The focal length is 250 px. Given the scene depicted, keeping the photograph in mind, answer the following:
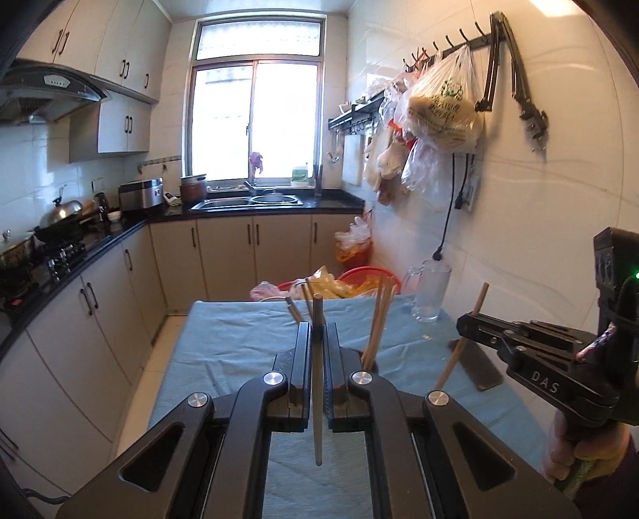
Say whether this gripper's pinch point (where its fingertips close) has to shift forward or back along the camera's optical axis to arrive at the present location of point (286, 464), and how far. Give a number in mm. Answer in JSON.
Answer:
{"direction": "forward", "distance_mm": 135}

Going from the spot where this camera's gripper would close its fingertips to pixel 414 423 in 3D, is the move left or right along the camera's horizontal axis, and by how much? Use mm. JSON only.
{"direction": "right", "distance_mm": 30}

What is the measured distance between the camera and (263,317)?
0.596 meters

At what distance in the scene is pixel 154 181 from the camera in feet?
4.252

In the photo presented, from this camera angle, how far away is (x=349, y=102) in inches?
63.93

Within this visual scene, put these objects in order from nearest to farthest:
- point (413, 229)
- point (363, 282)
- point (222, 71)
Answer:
point (413, 229) → point (363, 282) → point (222, 71)

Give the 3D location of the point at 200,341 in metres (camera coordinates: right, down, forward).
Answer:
(-0.262, 0.168, 0.486)

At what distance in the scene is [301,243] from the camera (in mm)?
1584

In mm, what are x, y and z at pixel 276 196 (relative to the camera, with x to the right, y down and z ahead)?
(-298, -499, 1695)

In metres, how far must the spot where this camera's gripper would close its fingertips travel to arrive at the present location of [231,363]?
0.391

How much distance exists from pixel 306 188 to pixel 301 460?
1.961 m

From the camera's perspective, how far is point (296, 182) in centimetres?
197.9

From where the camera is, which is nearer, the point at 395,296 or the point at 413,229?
the point at 395,296

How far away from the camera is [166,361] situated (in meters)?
1.233

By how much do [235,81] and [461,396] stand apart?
241.2 cm

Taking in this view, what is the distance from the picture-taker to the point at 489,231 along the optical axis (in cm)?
57.5

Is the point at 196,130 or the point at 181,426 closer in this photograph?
the point at 181,426

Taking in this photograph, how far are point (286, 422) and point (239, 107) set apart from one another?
2.238 metres

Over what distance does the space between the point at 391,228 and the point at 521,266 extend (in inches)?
30.20

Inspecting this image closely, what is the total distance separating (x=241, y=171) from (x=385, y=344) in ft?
6.234

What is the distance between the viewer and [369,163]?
122.6 centimetres

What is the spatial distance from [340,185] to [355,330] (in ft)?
5.330

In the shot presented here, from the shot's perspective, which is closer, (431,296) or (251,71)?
(431,296)

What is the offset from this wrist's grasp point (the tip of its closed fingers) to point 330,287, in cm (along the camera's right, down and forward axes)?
(5.0, 5.3, 86.7)

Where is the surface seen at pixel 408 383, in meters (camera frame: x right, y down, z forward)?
(0.177, 0.230, 0.417)

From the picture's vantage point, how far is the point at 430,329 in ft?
1.892

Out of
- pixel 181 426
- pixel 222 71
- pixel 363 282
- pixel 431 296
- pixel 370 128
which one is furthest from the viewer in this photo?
pixel 222 71
